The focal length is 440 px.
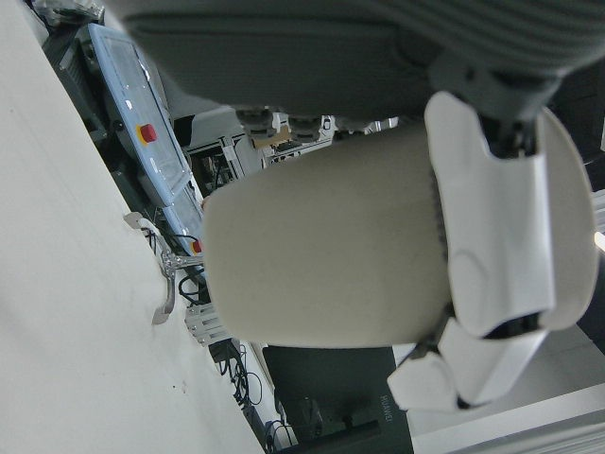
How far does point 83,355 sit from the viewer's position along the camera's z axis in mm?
420

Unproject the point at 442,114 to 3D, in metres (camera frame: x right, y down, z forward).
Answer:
(0.025, -0.020, 0.078)

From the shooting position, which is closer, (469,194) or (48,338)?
(469,194)

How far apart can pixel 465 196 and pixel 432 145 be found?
0.038 ft

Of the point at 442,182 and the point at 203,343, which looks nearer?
the point at 442,182

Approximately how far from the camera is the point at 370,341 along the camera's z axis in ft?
0.366

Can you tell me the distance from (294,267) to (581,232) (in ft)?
0.214

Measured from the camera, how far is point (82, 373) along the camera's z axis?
41.1 cm

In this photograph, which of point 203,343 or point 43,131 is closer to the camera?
point 43,131

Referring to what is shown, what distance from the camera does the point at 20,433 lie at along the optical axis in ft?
1.047

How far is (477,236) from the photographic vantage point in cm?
7.9

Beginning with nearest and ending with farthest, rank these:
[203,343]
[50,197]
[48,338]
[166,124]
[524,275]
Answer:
[524,275] → [48,338] → [50,197] → [203,343] → [166,124]

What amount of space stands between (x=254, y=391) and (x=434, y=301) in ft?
4.050

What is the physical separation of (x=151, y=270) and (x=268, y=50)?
1.971 feet

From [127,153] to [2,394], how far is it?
45.5 cm

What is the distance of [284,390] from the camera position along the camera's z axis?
3.798 feet

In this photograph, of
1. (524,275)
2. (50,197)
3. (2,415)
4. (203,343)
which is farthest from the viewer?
(203,343)

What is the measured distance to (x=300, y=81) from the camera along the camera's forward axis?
0.288 feet

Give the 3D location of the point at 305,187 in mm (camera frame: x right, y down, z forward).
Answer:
(0, -10, 114)

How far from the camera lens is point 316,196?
0.365 feet

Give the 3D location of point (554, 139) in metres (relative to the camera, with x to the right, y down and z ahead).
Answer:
(0.053, -0.018, 0.093)

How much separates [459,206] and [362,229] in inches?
1.14

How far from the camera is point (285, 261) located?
4.40 inches
